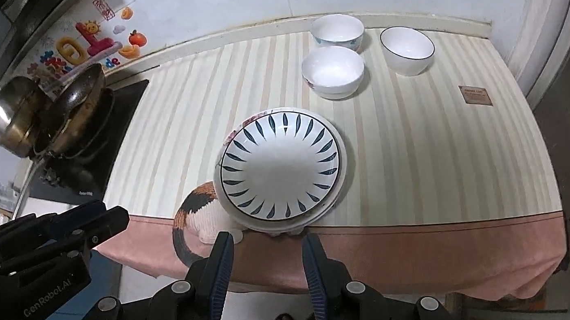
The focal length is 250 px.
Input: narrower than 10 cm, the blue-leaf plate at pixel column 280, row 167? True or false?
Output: False
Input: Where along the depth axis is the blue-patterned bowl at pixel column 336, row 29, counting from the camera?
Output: It's roughly 48.1 cm from the lens.
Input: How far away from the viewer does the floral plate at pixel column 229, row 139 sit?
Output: It's about 41.5 cm away.
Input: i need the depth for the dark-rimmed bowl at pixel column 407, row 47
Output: That's 43.6 cm.
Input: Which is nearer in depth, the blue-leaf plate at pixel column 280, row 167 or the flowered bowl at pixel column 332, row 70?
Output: Pretty sure it's the blue-leaf plate.
